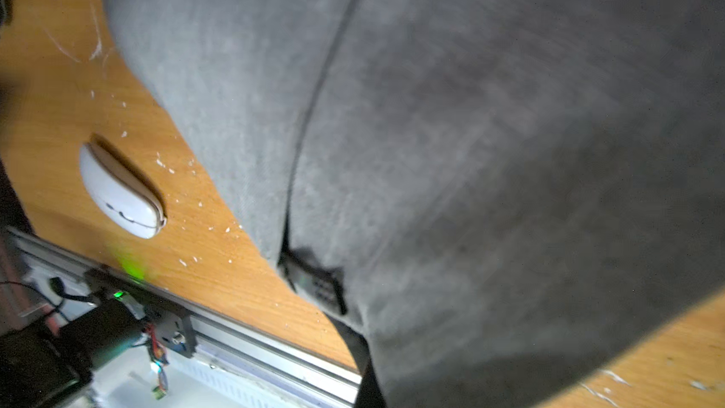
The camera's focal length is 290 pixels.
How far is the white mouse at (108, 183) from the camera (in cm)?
27.9
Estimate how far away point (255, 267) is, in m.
0.275
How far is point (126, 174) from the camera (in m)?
0.286
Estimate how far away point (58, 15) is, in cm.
25.0
